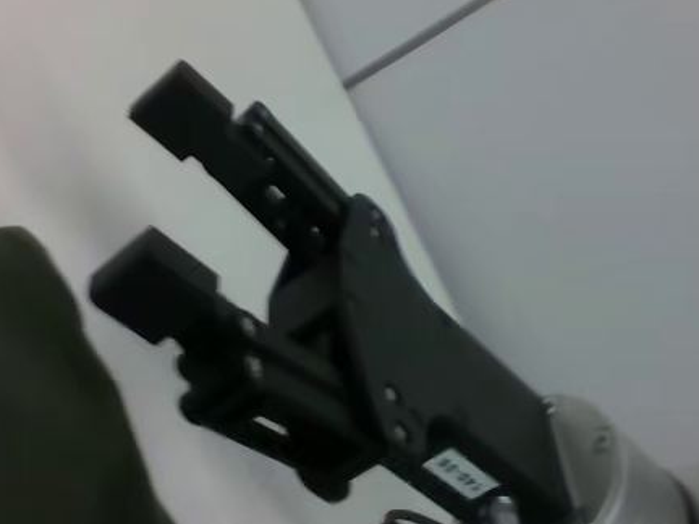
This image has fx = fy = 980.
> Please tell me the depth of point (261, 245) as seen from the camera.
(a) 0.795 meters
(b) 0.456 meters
b
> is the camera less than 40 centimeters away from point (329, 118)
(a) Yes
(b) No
b
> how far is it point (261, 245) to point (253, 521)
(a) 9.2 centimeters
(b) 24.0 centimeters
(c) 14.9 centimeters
c
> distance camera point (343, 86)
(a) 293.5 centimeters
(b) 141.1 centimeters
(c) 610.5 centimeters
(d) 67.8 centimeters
d
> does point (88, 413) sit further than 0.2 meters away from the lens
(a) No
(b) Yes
b
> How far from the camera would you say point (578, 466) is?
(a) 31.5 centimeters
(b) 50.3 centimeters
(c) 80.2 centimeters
a
